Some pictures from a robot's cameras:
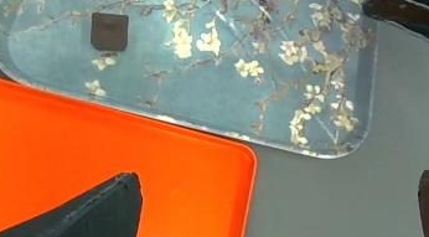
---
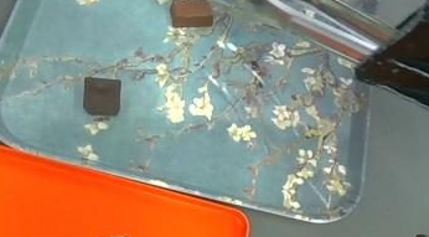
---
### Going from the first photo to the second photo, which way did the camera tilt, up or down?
Up.

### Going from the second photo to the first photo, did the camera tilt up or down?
Down.

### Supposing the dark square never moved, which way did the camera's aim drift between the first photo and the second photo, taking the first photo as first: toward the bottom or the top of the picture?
The top.

